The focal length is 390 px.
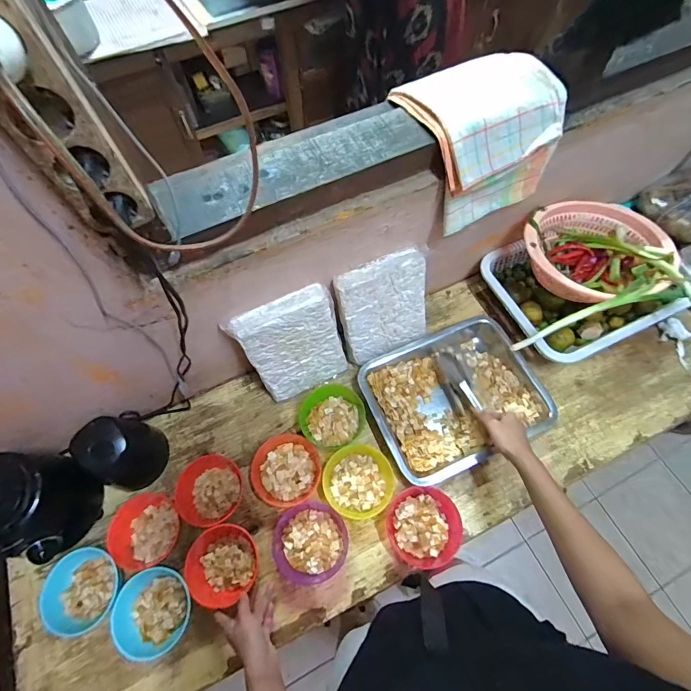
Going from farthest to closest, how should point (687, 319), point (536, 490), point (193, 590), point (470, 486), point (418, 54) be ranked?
point (418, 54) → point (687, 319) → point (470, 486) → point (193, 590) → point (536, 490)

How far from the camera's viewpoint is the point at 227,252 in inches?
19.55

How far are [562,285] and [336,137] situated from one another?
45.3 cm

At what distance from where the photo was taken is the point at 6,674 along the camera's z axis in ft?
1.85

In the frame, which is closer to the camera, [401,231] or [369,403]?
[401,231]

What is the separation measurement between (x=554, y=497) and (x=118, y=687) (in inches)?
26.47

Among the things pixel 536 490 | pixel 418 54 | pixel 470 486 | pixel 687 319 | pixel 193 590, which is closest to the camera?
pixel 536 490

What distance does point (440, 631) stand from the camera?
0.38m

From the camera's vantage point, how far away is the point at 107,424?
0.62m

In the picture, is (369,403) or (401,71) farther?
(401,71)

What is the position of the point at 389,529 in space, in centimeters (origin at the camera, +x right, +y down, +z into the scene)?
(7.2, 29.8, 63.2)

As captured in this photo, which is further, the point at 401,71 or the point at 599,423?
the point at 401,71

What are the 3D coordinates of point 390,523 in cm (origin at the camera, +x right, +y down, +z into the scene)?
(7.4, 29.3, 64.1)

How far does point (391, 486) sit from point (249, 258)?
43.4 cm

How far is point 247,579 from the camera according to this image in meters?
0.60

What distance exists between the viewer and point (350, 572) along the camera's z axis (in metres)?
0.62

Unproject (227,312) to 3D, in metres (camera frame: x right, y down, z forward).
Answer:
(-0.179, -0.050, 0.589)

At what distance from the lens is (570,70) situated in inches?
20.58

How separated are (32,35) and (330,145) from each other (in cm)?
33.1

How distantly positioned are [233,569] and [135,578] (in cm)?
14.4

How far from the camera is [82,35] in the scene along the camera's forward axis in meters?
1.10

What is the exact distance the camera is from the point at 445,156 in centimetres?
51.5

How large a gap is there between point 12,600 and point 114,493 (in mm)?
199
